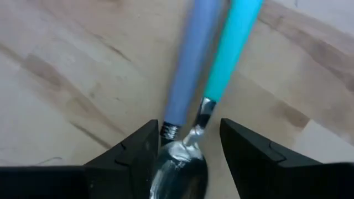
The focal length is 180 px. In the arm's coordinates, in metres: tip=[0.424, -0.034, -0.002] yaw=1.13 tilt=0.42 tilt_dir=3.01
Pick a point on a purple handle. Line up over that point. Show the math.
Purple handle: pixel (188, 66)
Spot straight below the gripper: (195, 129)
Offset right in the picture ≈ -0.005 m
Offset up in the picture ≈ 0.039 m
Picture right, in the arm's axes = (cos(yaw), sin(yaw)) = (cos(1.13), sin(1.13)) = (0.427, 0.904)
Picture up, in the arm's axes = (-sin(yaw), cos(yaw)) = (-0.904, 0.427)
Move = offset right × picture right + offset up × picture up = -0.005 × (0.427, 0.904) + 0.039 × (-0.904, 0.427) = (-0.037, 0.012) m
New position = tip + move = (0.424, -0.034) + (-0.037, 0.012) = (0.387, -0.022) m
Length of the move = √((-0.037)² + 0.012²) = 0.039 m
Already lined up (within 0.02 m)? 0.039 ≥ 0.02, so no
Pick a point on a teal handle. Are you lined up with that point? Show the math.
Teal handle: pixel (232, 50)
Spot straight below the gripper: (195, 129)
Offset right in the picture ≈ 0.020 m
Offset up in the picture ≈ 0.044 m
Picture right, in the arm's axes = (cos(yaw), sin(yaw)) = (cos(1.13), sin(1.13)) = (0.427, 0.904)
Picture up, in the arm's axes = (-sin(yaw), cos(yaw)) = (-0.904, 0.427)
Move = offset right × picture right + offset up × picture up = 0.020 × (0.427, 0.904) + 0.044 × (-0.904, 0.427) = (-0.031, 0.037) m
New position = tip + move = (0.424, -0.034) + (-0.031, 0.037) = (0.393, 0.003) m
Length of the move = √((-0.031)² + 0.037²) = 0.048 m
Lined up (within 0.02 m)? 0.048 ≥ 0.02, so no
